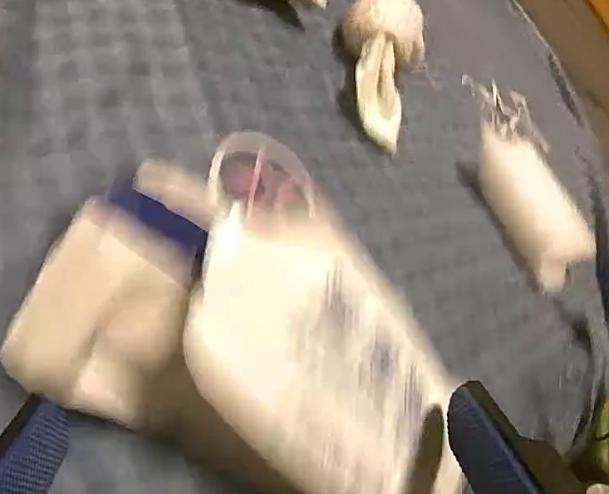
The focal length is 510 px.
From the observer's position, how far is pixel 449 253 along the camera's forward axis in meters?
0.214

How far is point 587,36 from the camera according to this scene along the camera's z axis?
87.0cm

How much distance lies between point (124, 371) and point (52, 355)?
1.6cm

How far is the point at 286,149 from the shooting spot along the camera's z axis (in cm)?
17.3

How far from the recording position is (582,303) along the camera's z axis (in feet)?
1.011

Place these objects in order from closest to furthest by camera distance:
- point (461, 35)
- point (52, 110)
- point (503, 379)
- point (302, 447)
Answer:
point (302, 447) → point (52, 110) → point (503, 379) → point (461, 35)

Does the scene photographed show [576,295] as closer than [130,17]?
No

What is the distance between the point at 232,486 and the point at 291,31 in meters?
0.178

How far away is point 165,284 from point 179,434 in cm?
3.8

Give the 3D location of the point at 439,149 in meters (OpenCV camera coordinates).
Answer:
(0.067, -0.048, 0.246)

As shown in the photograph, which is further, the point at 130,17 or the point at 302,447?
the point at 130,17

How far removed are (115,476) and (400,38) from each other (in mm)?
201

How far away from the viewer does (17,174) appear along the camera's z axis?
0.110m

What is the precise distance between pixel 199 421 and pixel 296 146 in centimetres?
10.2

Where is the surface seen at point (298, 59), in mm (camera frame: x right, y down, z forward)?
(-1, -77, 201)

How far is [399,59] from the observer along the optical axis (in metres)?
0.219

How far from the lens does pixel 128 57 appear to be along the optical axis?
0.474 feet

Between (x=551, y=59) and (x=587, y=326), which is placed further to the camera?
(x=551, y=59)

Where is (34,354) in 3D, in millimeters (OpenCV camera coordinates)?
(-55, 22, 93)

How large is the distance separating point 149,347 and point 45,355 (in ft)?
0.073

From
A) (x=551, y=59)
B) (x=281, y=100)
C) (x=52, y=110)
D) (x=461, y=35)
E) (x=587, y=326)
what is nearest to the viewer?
(x=52, y=110)

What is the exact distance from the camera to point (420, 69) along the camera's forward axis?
10.84 inches

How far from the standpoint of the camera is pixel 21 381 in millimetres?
93
